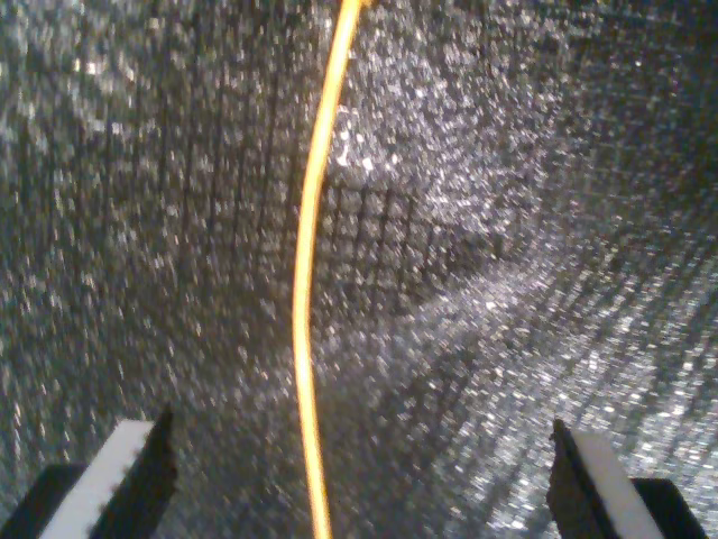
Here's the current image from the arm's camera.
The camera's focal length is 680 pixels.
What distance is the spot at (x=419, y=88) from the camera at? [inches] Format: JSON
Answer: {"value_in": 9.8}
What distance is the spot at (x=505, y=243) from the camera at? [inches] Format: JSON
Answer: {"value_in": 10.4}
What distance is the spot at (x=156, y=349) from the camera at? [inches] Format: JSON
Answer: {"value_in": 10.3}
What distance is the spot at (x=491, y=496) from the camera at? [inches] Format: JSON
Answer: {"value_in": 11.2}
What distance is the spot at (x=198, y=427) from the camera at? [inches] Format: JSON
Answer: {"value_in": 10.6}
